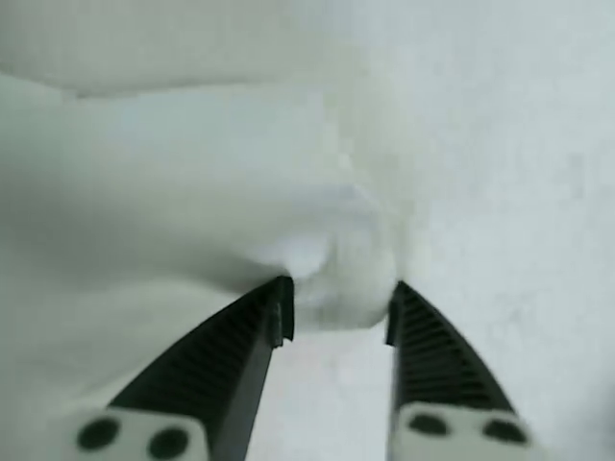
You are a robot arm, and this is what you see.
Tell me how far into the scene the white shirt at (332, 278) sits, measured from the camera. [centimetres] 12.7 centimetres.
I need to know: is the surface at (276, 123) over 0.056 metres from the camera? Yes.
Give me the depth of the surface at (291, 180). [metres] 0.114 metres.
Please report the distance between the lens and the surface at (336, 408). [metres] 0.151 metres.
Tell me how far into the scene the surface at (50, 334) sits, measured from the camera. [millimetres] 138 millimetres.
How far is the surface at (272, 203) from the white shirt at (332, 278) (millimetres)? 29 millimetres.
